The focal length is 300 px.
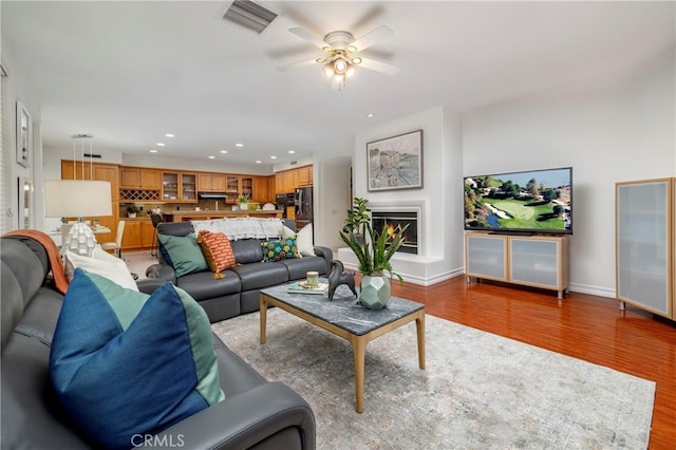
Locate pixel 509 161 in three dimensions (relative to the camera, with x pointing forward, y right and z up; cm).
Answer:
(431, 244, 91)

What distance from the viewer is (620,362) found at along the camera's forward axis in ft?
6.86

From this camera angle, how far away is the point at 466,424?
1537 millimetres

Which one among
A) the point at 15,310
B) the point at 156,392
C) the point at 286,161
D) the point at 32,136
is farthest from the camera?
the point at 286,161

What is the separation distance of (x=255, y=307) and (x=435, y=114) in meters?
3.63

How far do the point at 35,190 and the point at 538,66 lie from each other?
6335 millimetres

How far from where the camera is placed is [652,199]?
9.13 feet

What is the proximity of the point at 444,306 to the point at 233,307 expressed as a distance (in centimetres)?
223

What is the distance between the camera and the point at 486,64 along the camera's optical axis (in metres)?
3.09

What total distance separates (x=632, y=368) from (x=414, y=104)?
359 cm

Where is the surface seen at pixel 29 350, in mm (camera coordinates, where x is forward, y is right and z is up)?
(784, -801, -324)

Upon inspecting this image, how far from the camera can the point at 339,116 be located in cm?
477

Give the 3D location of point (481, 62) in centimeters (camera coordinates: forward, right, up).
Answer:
(304, 144, 163)

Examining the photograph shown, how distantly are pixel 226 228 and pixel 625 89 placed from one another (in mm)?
4792

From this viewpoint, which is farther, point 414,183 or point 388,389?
point 414,183

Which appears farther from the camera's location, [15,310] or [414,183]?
[414,183]

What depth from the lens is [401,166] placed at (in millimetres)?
4910

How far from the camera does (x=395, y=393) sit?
1786 mm

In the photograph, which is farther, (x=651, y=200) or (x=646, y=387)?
(x=651, y=200)

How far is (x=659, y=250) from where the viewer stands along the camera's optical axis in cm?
272

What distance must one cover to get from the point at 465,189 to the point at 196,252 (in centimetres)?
365

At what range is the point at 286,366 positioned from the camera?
2111 mm

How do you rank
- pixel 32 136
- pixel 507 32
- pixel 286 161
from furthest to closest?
pixel 286 161 → pixel 32 136 → pixel 507 32
